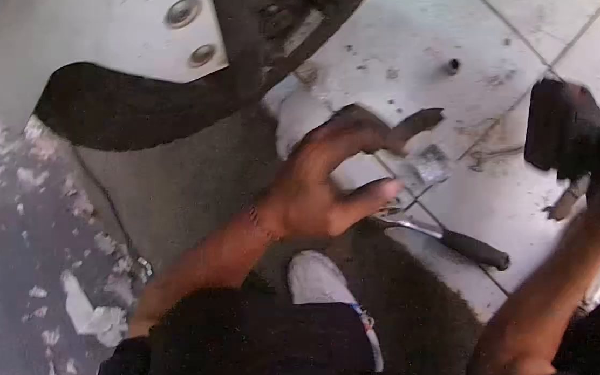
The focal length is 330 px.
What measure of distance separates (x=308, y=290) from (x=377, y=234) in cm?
14.8

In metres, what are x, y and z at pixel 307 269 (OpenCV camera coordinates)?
(0.010, 0.136, 0.544)

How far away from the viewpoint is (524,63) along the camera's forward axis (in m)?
0.39

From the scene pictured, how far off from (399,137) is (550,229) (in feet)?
0.96

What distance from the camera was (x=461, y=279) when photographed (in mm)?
488

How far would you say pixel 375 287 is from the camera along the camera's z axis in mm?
546

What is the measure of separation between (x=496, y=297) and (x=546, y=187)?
0.20 metres

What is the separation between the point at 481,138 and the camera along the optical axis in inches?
17.29

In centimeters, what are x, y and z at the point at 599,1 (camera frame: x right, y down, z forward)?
(48.2, -30.2, 31.1)

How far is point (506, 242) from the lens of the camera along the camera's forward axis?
0.44 metres

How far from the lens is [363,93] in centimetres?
48.7

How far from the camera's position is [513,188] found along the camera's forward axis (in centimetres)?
43.3

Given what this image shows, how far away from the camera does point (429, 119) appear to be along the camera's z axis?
1.504 ft

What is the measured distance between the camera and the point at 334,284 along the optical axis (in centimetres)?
52.4

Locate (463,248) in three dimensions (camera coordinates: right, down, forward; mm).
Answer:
(252, 103, 475)
